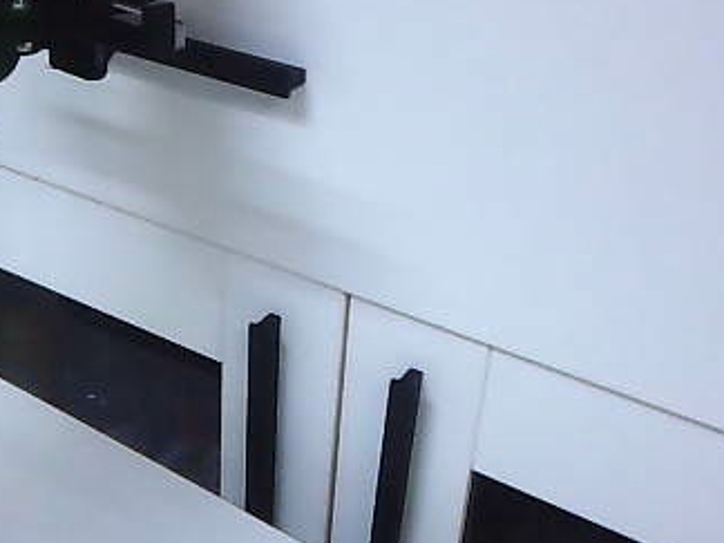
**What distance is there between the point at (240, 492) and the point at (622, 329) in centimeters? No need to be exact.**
25 cm

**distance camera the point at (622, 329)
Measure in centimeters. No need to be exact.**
40 cm

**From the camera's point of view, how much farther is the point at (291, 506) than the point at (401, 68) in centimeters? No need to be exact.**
14 cm

